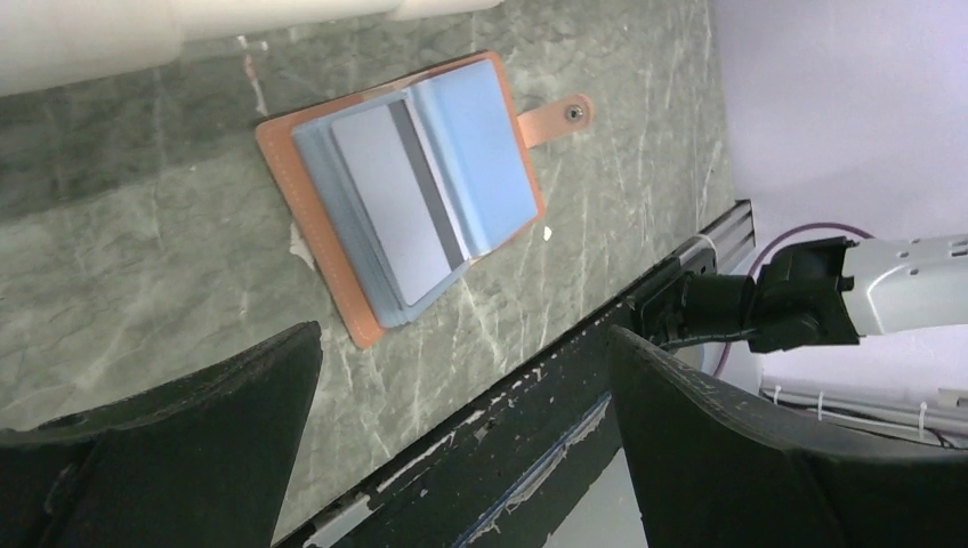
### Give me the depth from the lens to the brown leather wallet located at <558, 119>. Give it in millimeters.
~303 millimetres

